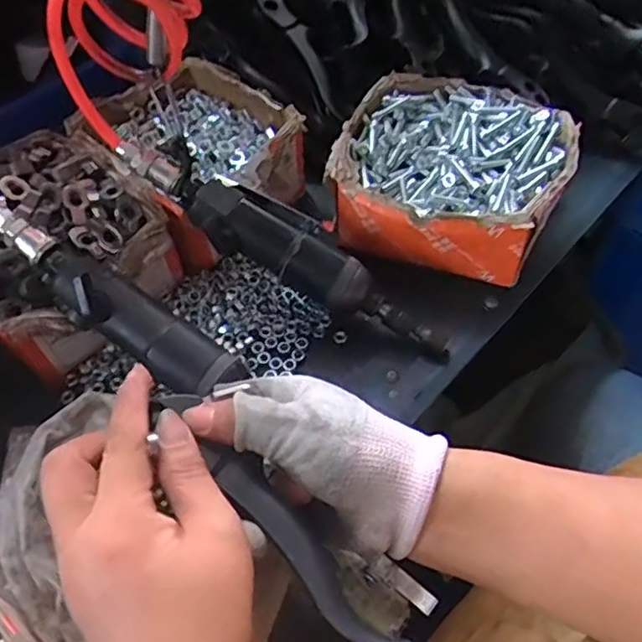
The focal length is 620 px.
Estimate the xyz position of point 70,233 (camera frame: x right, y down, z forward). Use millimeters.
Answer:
(-178, -62, 438)

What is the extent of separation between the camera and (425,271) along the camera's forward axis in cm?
48.7

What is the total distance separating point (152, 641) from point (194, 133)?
0.42 m

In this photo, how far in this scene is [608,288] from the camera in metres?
0.70

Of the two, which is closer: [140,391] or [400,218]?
[140,391]

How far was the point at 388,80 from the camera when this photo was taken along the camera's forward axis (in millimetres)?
506

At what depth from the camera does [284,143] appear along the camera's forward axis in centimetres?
47.8

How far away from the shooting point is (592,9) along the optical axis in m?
0.53

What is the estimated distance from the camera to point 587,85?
1.772 ft

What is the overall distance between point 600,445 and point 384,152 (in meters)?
0.33

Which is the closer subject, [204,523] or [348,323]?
[204,523]

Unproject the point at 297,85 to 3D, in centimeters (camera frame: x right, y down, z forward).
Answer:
(-2.1, -20.5, 53.7)

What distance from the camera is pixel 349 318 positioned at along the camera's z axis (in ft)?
1.50

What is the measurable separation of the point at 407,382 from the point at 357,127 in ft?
0.68

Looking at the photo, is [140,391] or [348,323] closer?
[140,391]

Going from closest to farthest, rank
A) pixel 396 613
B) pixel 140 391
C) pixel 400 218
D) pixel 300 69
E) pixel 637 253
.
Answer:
pixel 140 391, pixel 396 613, pixel 400 218, pixel 300 69, pixel 637 253

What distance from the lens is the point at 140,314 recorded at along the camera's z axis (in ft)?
1.27

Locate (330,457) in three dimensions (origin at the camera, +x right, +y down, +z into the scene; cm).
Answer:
(0.4, 6.2, 28.2)

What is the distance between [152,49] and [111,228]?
12.4 centimetres

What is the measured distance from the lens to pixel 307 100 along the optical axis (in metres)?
0.53

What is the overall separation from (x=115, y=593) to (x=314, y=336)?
0.815 ft

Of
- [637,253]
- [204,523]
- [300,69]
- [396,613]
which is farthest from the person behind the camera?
[637,253]

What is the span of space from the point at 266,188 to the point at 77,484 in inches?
11.34
